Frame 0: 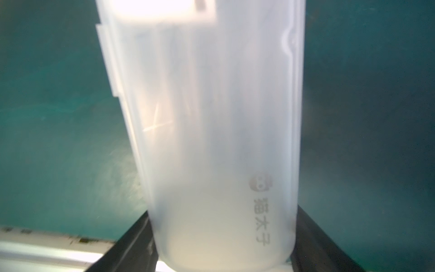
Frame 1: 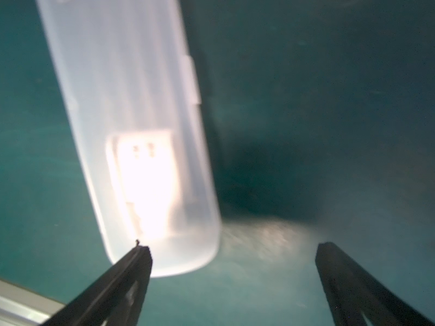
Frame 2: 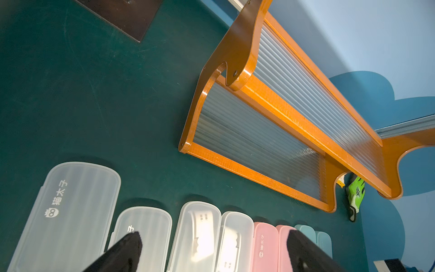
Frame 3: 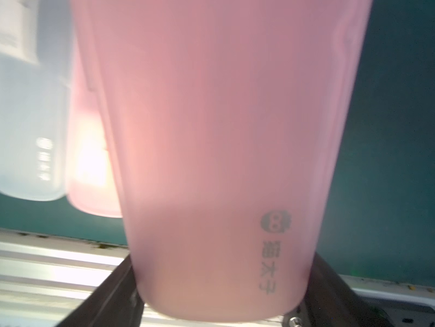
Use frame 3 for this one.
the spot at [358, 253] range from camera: 0.232 m
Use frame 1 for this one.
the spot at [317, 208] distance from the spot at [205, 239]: 0.081 m
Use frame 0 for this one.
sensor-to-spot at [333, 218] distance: 0.170 m
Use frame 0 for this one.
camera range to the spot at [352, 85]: 0.165 m
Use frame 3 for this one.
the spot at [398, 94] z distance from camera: 0.201 m
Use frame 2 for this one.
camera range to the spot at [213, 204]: 0.281 m
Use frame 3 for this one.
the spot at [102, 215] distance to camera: 0.195 m
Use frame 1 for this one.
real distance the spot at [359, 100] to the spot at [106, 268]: 0.212 m
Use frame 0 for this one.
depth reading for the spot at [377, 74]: 0.165 m
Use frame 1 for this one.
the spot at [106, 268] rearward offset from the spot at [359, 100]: 0.036 m
